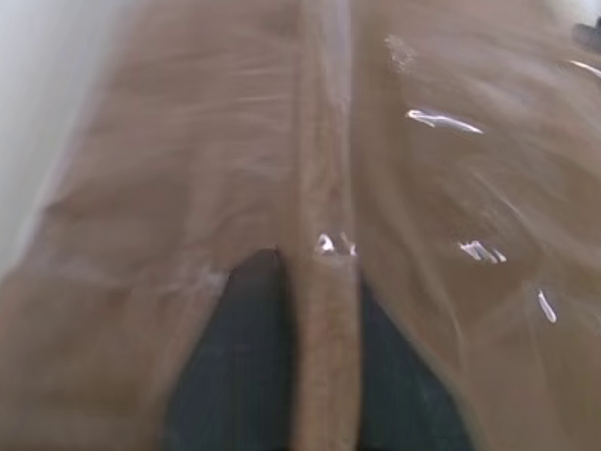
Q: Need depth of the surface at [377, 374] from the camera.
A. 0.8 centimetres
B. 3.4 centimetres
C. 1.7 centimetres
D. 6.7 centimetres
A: D
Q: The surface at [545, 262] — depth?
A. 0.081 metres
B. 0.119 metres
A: B
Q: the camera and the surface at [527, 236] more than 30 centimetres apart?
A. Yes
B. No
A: B
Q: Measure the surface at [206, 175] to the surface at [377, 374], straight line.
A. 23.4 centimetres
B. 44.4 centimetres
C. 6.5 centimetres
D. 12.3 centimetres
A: C
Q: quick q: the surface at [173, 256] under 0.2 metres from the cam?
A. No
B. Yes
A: B
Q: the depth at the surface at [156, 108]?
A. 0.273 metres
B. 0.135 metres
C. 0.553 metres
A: B
